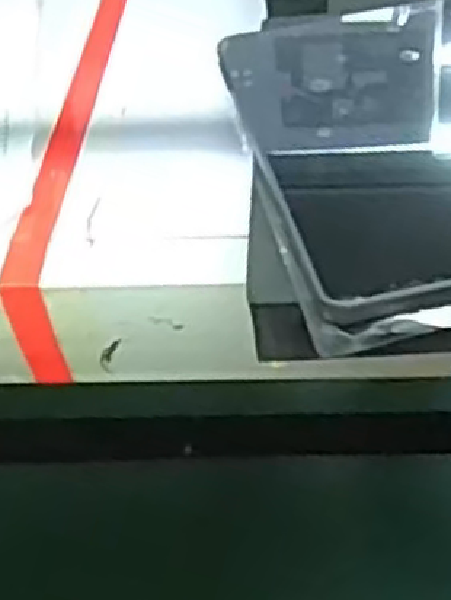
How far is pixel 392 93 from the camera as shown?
356 millimetres

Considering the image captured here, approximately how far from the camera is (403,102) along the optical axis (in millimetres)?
351

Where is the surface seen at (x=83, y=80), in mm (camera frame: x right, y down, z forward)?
(-66, -102, 469)

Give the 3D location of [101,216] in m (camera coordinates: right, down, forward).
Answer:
(-0.047, -0.032, 0.381)

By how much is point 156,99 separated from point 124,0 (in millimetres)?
113

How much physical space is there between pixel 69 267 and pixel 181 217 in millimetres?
50

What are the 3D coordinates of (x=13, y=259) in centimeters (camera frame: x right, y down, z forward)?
(-7.6, -1.5, 36.5)

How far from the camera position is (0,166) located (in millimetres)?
416

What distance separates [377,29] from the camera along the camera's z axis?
0.391 meters

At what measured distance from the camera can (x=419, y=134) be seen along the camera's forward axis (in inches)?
13.25

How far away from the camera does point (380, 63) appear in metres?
0.370

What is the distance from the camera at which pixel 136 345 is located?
0.367m

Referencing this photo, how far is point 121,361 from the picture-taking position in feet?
1.228

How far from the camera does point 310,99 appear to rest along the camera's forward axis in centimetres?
35.6

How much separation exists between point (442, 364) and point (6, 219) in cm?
17.3
